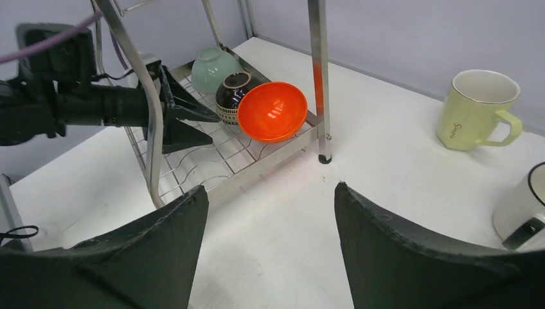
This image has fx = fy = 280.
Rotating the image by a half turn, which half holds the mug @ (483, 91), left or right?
Left.

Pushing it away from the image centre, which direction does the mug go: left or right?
Right.

